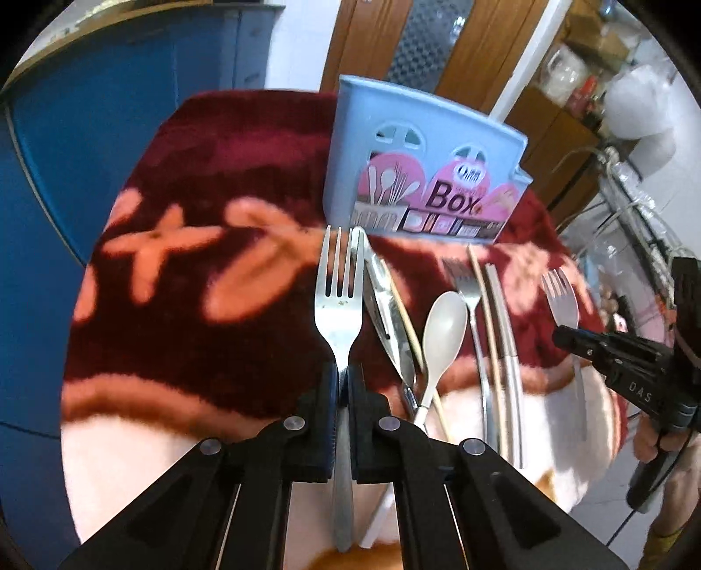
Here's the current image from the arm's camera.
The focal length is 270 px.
[request] Range to pixel 253,212? (Unit: mm) Just the number.
[reply] 217
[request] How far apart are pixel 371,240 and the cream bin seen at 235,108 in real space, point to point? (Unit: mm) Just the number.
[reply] Not visible
[request] Checking: how far is the dark-red flowered blanket seen at 196,272 from my camera right now? (Unit: mm) Just the number.
[reply] 160
